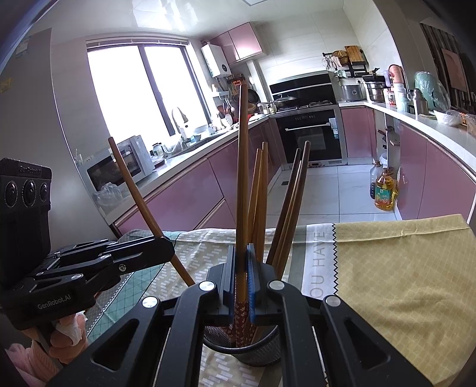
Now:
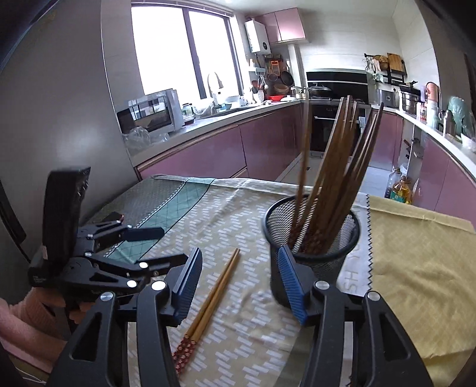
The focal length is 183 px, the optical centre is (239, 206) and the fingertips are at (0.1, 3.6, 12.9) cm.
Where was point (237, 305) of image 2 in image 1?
[203, 363]
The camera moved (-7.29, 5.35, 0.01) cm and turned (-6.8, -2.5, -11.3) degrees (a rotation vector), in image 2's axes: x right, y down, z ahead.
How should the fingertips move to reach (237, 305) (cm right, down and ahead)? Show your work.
Match in image 1: (203, 363)
Lens distortion: too large to triangulate
Estimated depth ≈ 19.2 cm
Right of the camera ≈ -0.2 cm
Down from the camera ≈ 11.7 cm
Offset = (right, down, depth) - fingertips = (-0.2, 11.7, 19.2) - (0.1, 3.6, 12.9) = (-0.3, 8.1, 6.3) cm
Between the fingers? no
